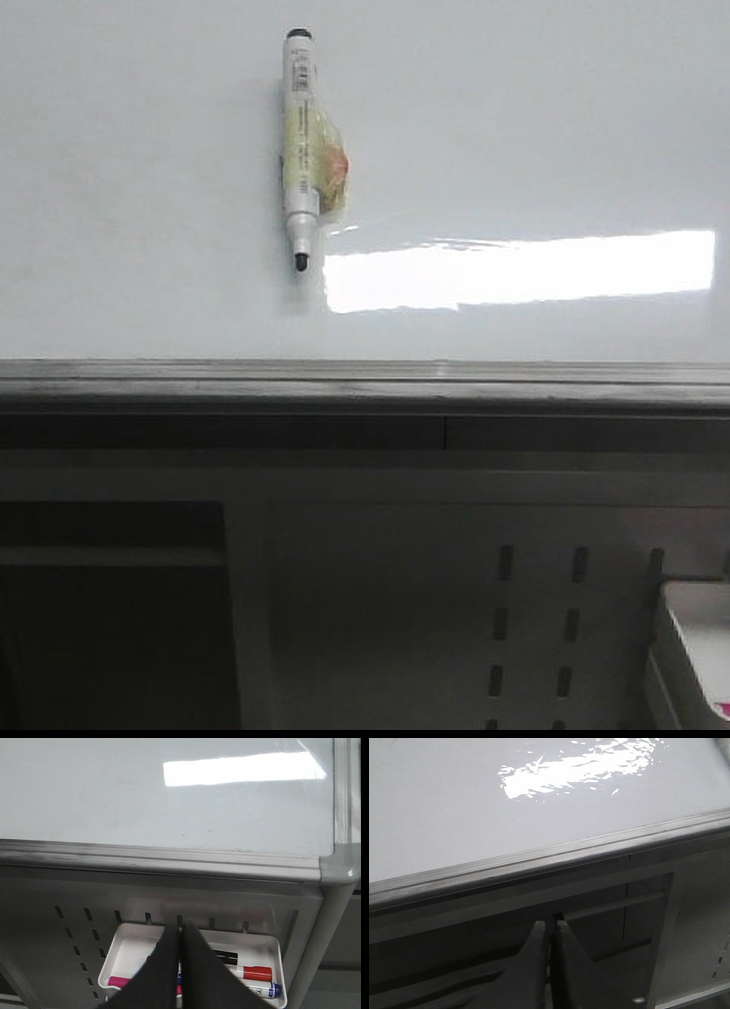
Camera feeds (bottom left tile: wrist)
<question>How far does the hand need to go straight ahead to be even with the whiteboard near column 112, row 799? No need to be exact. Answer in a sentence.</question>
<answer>The approach-axis offset between the TCP and the whiteboard near column 112, row 799 is 15 centimetres.</answer>
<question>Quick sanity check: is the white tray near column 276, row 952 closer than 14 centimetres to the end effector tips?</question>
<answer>No.</answer>
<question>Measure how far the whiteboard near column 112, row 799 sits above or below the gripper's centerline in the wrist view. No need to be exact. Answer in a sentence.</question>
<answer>The up/down offset of the whiteboard near column 112, row 799 from the tool axis, in the gripper's own frame, is 4 centimetres up.</answer>
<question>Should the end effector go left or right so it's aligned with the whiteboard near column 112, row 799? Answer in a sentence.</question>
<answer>To grasp the whiteboard near column 112, row 799, the jaws have to slide left.</answer>
